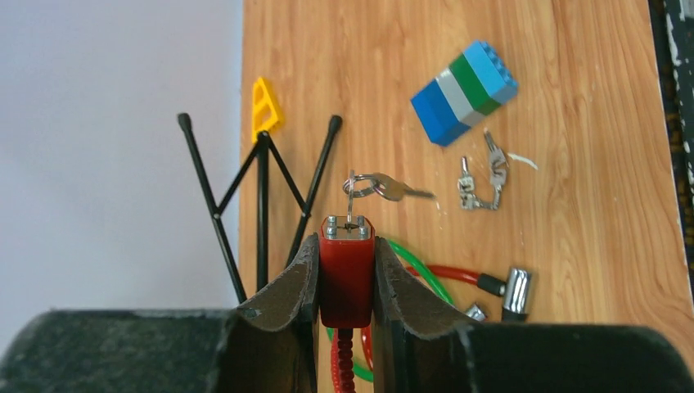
<question>Say the depth of the spot at pixel column 187, row 24. Use mm. No need to be exact.</question>
<answer>~748 mm.</answer>
<question>How far into the scene is the spot at pixel column 522, row 307, counting from the camera in mm? No need to be exact.</question>
<answer>~325 mm.</answer>
<question>Find the depth of the spot at pixel column 577, row 47. Use mm. No need to be exact.</question>
<answer>~325 mm.</answer>
<question>Depth estimate for the spot at pixel column 564, row 255, please. Use mm. No need to be exact.</question>
<answer>~320 mm.</answer>
<question>Estimate the real-world distance between the spot at pixel column 398, row 80 and the spot at pixel column 564, row 255. Use mm. No need to be exact.</question>
<answer>~293 mm.</answer>
<question>Give me the range from the camera to the spot at pixel column 609, row 221. Use mm. No need to be exact.</question>
<answer>~298 mm.</answer>
